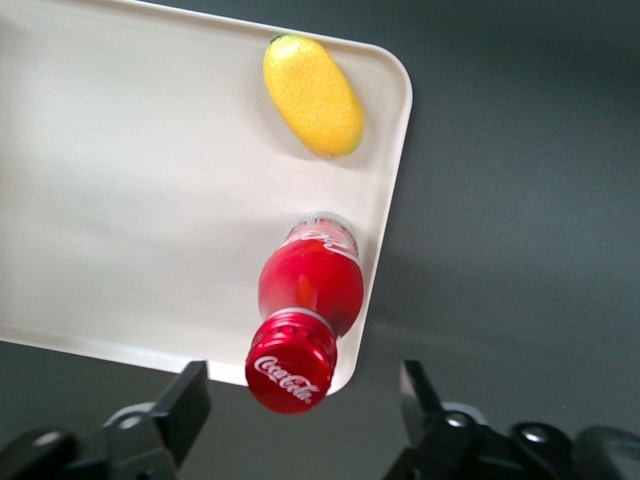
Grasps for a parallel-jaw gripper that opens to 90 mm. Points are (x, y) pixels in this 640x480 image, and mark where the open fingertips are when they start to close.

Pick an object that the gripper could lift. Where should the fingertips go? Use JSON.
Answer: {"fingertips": [[272, 129], [356, 73]]}

